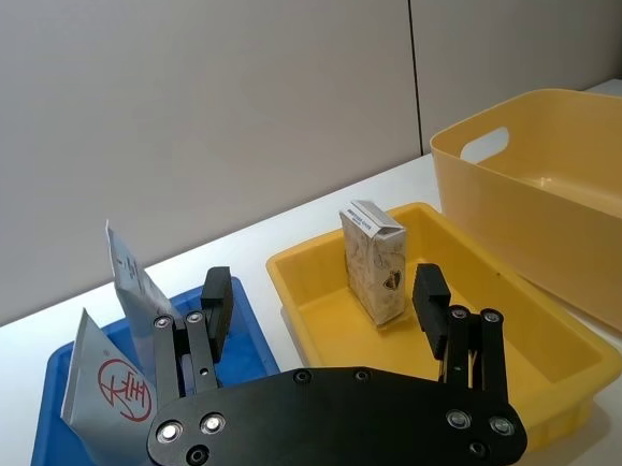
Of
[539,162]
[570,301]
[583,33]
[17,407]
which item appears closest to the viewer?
[570,301]

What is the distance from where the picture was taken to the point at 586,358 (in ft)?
0.941

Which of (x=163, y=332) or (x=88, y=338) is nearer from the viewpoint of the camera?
(x=163, y=332)

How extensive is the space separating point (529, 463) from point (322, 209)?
41.6cm

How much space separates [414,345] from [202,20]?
419 mm

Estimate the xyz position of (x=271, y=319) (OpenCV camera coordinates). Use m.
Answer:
(-0.043, 0.093, 0.458)

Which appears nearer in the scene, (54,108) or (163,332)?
(163,332)

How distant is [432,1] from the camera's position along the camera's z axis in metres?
0.596

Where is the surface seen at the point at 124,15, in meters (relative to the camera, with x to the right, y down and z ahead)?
(-0.197, -0.230, 0.440)

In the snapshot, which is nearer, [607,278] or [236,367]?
[607,278]

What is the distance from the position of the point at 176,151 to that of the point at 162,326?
423 mm

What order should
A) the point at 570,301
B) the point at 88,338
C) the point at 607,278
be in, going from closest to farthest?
1. the point at 88,338
2. the point at 607,278
3. the point at 570,301

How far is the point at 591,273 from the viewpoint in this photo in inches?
13.60

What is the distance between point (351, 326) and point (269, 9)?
0.384 meters

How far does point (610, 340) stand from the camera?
0.367 m

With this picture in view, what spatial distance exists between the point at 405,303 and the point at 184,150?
13.00 inches

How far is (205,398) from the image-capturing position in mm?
117

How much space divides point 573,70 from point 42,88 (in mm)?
851

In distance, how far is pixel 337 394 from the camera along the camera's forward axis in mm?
119

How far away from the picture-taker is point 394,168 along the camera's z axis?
72.0 cm

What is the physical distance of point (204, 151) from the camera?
0.551 meters

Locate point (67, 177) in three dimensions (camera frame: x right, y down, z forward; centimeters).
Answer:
(-28.4, -6.4, 48.6)

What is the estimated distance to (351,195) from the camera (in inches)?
25.90
